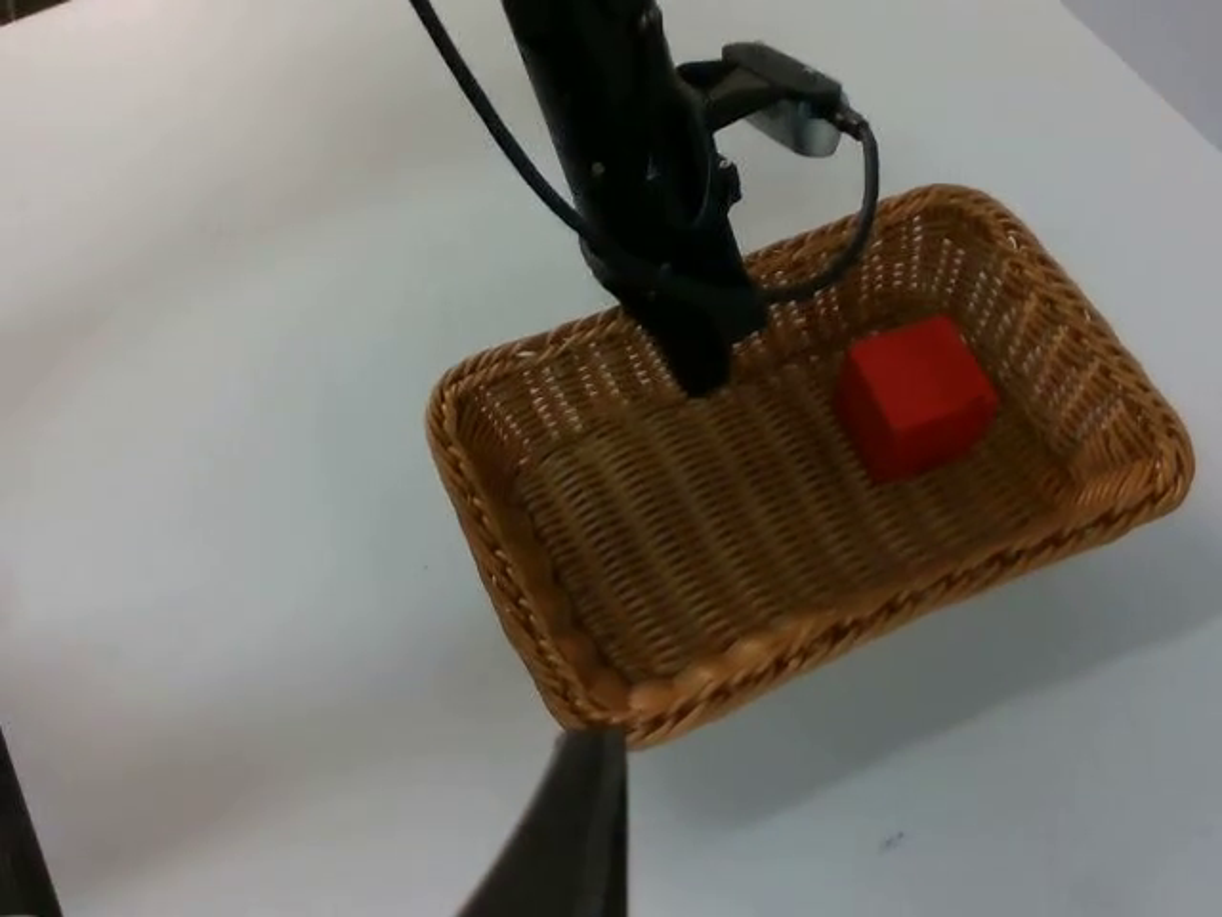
- If this photo were printed and then turned round through a full circle, which side would the red block at pixel (913, 392) be on, right or left?
A. left
B. right
- B
- Which half of the photo should I crop off to keep the red block at pixel (913, 392), right or left?
A. right
B. left
- B
